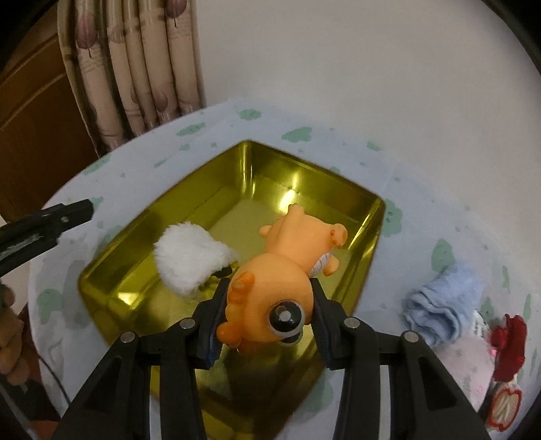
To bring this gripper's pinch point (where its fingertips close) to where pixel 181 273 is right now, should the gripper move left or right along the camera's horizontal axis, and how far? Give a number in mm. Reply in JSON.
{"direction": "left", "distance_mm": 61}

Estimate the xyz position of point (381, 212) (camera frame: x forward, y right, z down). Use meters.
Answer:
(0.169, 0.103, -0.015)

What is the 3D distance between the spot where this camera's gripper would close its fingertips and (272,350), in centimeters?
6.2

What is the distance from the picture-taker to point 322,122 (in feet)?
1.21

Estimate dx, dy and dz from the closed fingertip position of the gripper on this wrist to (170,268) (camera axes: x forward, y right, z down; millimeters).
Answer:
(4, -70, -9)

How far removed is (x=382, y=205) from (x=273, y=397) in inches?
7.39

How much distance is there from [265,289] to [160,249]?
100mm

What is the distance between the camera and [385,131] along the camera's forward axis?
0.29 meters

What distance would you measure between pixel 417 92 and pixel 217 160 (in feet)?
1.04

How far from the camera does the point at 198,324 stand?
0.07 m

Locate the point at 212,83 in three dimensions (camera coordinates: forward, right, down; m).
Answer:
(0.500, -0.167, -0.444)

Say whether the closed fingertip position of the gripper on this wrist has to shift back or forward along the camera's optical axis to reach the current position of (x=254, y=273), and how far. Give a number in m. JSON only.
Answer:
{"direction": "back", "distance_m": 0.043}

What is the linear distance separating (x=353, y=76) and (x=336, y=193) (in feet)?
0.82

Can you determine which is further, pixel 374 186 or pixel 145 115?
pixel 145 115

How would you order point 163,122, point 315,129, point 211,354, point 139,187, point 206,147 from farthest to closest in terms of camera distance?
1. point 163,122
2. point 315,129
3. point 206,147
4. point 139,187
5. point 211,354

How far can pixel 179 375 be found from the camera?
0.05 meters

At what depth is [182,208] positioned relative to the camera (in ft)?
0.64

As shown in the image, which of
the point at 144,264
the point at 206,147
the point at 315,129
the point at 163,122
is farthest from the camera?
the point at 163,122

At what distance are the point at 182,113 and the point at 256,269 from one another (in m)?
0.75

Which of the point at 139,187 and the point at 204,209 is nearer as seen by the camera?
the point at 204,209

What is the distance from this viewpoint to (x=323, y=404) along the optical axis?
11.5 centimetres

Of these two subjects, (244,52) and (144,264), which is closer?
(144,264)

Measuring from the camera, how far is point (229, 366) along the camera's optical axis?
0.447 feet

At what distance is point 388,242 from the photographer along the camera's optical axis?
0.21 m

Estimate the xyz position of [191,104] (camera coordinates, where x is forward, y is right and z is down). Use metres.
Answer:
(0.616, -0.275, -0.452)

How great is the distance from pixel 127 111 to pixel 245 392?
2.486 feet

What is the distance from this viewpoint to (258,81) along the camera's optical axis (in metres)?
0.40
